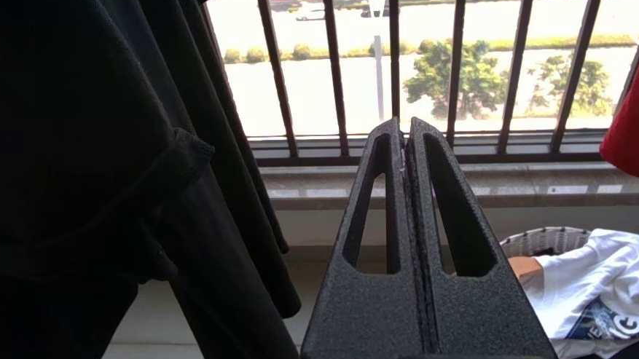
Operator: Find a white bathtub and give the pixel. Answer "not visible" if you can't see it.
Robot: not visible
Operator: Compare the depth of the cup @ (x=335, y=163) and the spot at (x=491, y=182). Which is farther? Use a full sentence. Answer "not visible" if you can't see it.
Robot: not visible
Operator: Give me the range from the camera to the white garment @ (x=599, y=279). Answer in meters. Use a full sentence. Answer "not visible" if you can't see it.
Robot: The z-distance from the camera to the white garment @ (x=599, y=279) is 0.86 m.
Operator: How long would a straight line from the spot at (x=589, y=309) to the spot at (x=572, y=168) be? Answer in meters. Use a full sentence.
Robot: The real-world distance between the spot at (x=589, y=309) and the spot at (x=572, y=168) is approximately 0.46 m.
